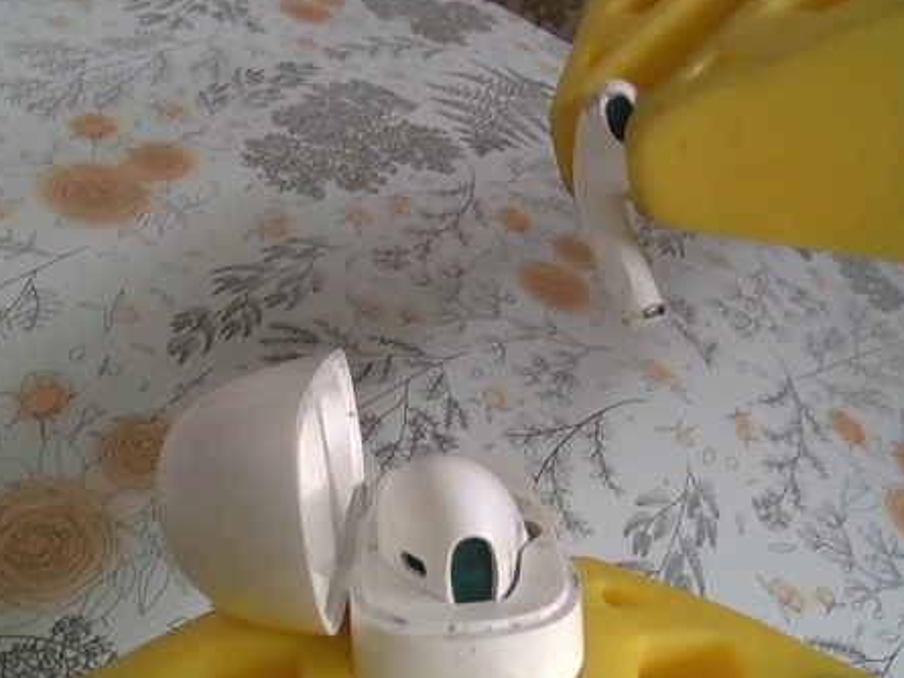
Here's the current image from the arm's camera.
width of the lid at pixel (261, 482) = 0.018 m
